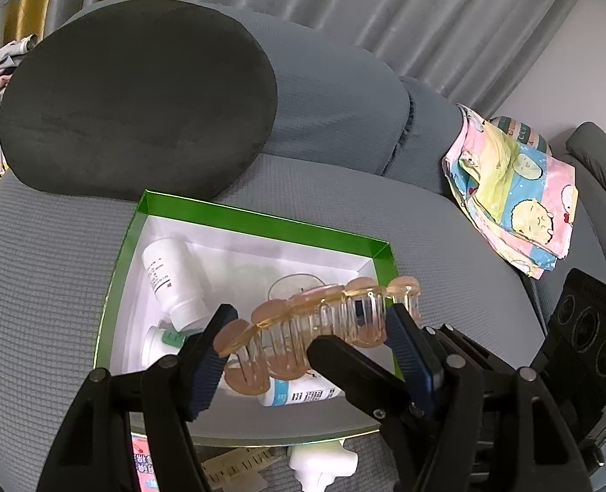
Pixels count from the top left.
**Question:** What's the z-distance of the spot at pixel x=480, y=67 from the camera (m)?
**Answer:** 0.817 meters.

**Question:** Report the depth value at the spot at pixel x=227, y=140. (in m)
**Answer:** 0.259 meters.

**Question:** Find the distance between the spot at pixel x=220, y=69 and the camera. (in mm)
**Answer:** 247 millimeters.

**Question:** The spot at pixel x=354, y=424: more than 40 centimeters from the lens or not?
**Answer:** No.

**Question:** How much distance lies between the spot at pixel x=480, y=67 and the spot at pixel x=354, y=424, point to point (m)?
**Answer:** 1.407 meters.

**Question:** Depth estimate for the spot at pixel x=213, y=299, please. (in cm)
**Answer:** 25.2 centimeters.

